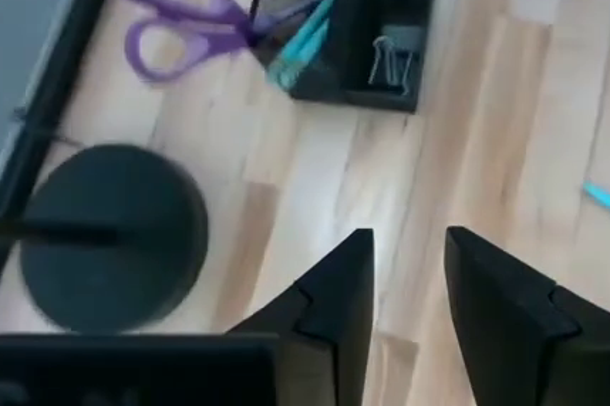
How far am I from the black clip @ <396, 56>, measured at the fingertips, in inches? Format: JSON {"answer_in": 10.9}
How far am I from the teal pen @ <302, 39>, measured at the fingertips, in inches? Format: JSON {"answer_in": 8.3}
